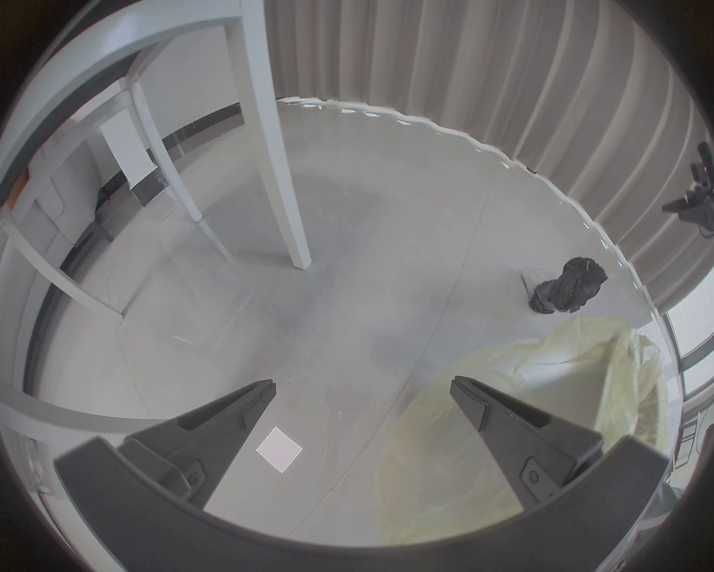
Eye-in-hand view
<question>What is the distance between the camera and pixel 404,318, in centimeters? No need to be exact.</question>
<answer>Close to 32 centimeters.</answer>
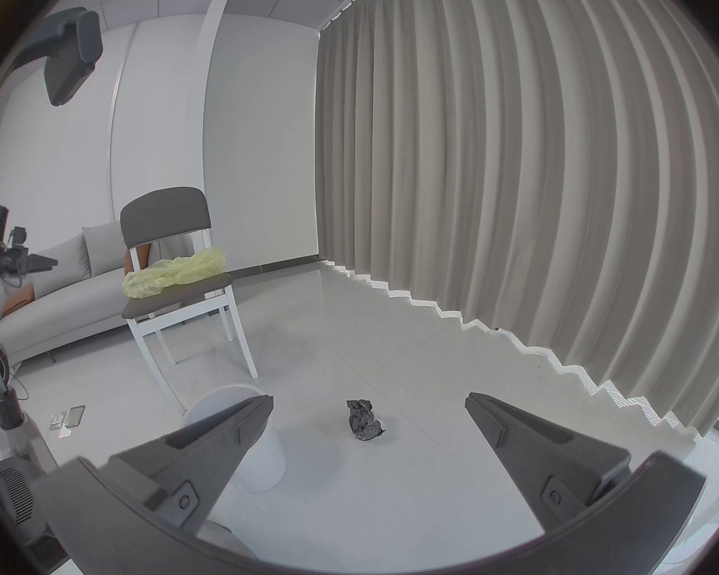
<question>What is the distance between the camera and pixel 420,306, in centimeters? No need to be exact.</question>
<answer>Close to 140 centimeters.</answer>
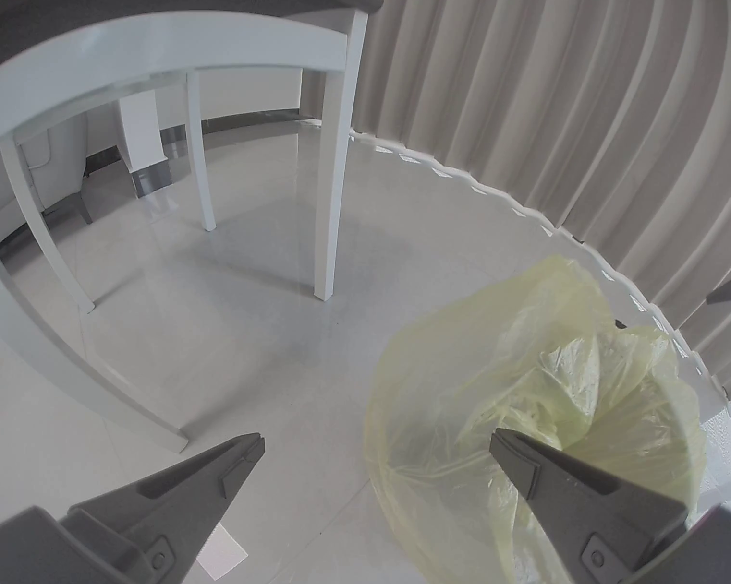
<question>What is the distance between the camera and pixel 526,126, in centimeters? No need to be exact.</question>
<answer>Close to 90 centimeters.</answer>
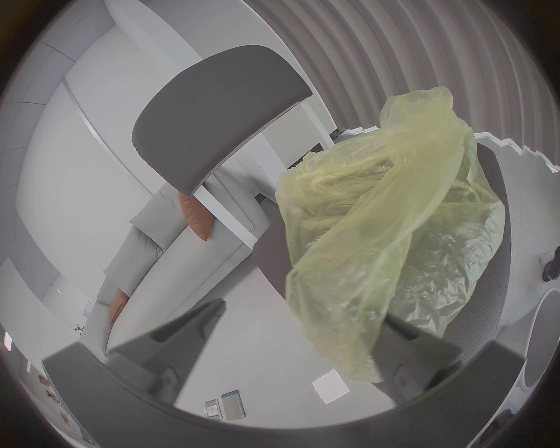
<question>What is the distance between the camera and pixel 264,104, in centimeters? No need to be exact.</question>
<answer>Close to 26 centimeters.</answer>
